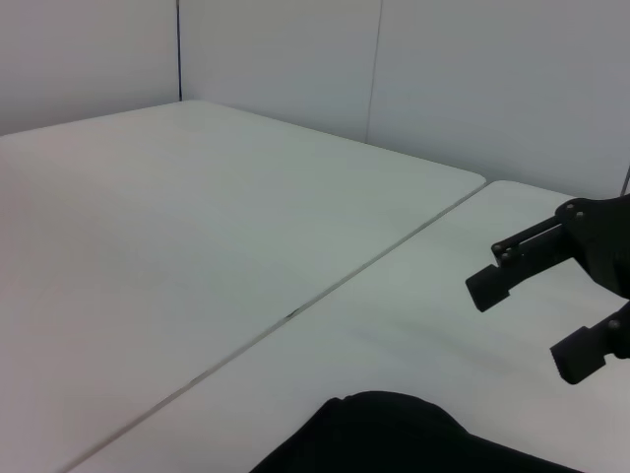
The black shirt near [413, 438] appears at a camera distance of 14.7 in.
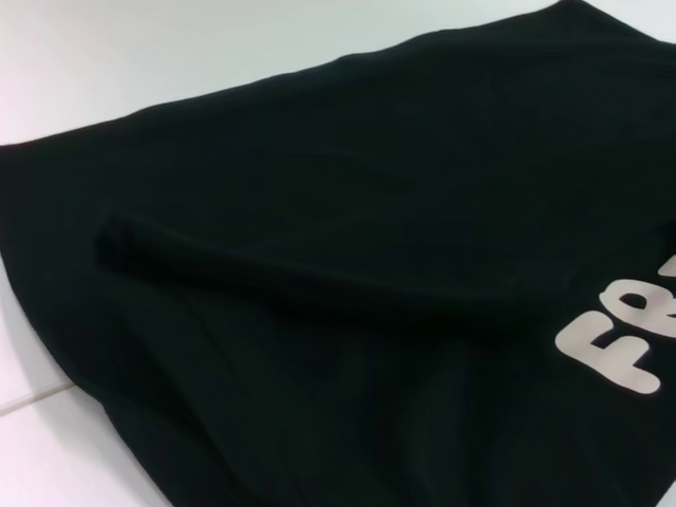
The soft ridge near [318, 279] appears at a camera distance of 11.3 in.
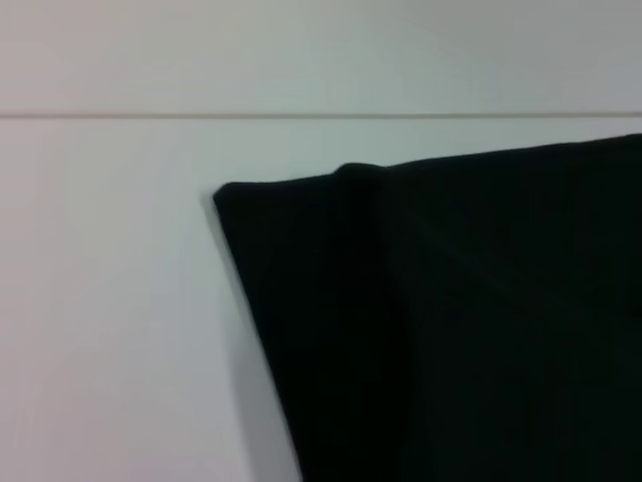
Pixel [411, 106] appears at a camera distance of 14.1 in.
